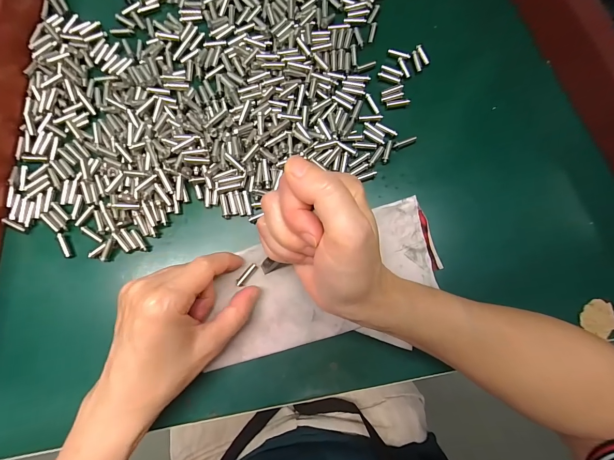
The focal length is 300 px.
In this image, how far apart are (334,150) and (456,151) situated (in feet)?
0.972

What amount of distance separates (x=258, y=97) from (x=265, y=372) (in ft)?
0.739

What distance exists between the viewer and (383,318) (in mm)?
173

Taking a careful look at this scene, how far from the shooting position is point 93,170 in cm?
25.4

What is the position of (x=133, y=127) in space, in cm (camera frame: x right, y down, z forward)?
(-14.6, -8.6, 25.3)

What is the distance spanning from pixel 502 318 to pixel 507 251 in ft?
0.817

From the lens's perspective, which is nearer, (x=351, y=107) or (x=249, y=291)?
(x=249, y=291)

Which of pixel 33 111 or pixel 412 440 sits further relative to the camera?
pixel 412 440

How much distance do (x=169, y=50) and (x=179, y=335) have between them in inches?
9.85

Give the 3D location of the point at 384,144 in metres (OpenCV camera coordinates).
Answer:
(0.068, -0.074, 0.261)

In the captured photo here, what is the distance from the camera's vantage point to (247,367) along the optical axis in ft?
0.758

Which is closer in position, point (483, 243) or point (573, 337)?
point (573, 337)

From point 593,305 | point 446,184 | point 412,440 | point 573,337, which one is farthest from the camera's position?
point 446,184

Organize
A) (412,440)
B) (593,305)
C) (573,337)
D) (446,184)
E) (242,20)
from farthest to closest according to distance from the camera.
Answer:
(446,184) > (412,440) > (242,20) > (593,305) > (573,337)

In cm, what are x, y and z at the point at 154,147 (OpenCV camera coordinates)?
(-12.5, -6.7, 24.6)

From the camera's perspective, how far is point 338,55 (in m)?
0.274

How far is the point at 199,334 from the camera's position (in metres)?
0.198

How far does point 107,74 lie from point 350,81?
21.8 cm

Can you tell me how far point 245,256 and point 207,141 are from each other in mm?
102

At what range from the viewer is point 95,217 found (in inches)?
9.76

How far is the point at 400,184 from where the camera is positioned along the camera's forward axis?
0.855ft

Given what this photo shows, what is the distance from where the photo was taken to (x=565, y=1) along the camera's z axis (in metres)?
0.288

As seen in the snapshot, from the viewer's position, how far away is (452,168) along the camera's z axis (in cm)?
46.8
